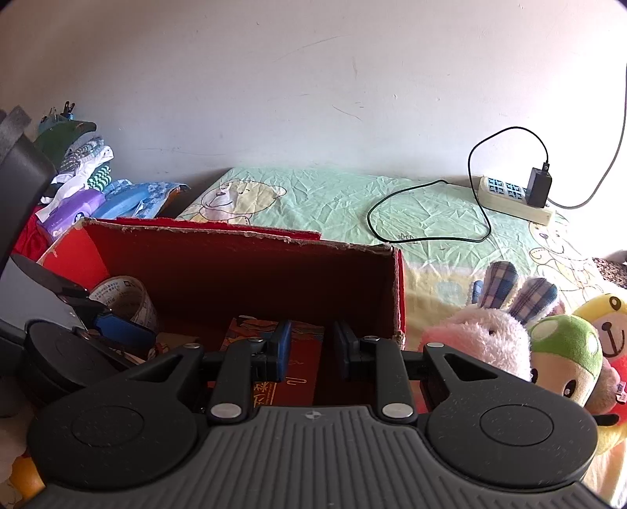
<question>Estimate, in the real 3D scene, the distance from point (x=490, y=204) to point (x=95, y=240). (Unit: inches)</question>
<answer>22.3 inches.</answer>
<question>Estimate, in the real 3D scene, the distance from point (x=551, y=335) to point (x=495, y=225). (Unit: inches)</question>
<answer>12.6 inches.</answer>
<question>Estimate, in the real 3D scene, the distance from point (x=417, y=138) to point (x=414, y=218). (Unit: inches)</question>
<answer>6.7 inches.</answer>
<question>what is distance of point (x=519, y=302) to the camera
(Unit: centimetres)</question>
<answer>15.7 centimetres.</answer>
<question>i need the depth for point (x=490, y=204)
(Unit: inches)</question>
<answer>17.4 inches.</answer>
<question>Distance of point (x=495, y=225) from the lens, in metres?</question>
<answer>0.406 metres.</answer>
